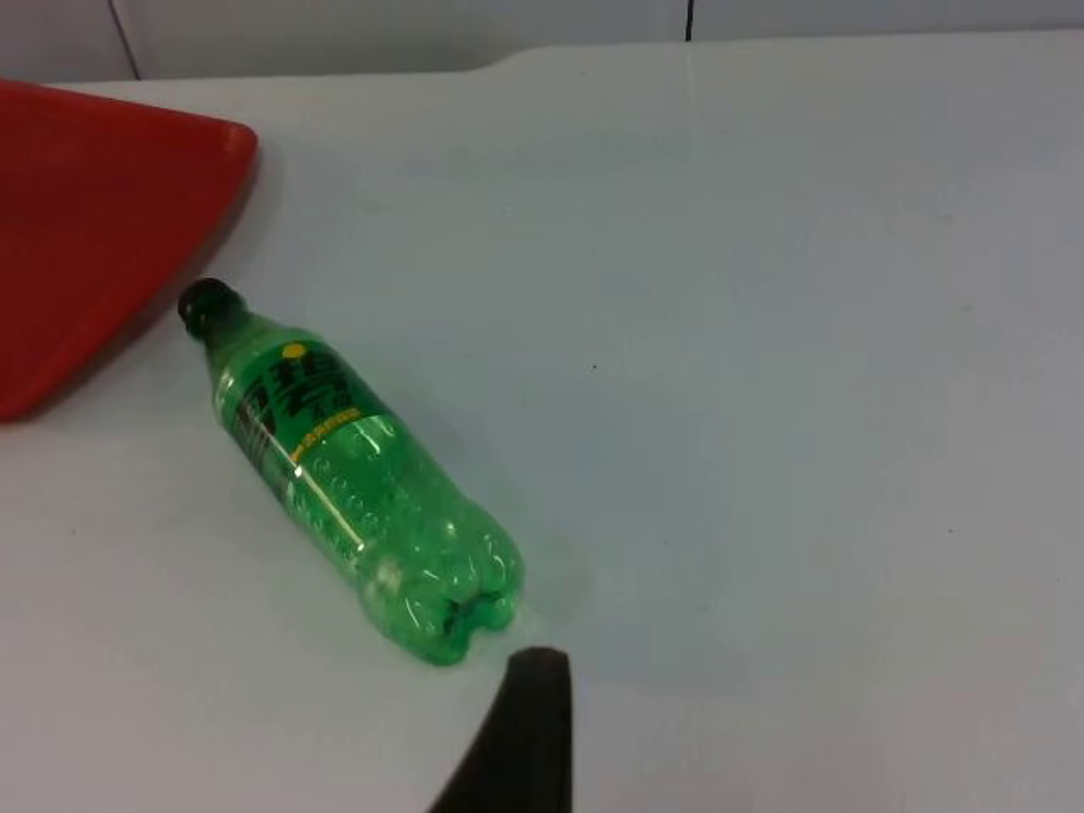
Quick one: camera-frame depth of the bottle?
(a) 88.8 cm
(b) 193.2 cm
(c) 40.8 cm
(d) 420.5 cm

c

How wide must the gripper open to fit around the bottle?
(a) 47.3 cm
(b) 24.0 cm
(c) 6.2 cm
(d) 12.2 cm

c

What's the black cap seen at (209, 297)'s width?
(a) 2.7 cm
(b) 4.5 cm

a

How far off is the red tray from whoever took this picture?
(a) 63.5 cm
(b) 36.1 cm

a

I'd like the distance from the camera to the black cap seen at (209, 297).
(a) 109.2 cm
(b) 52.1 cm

b

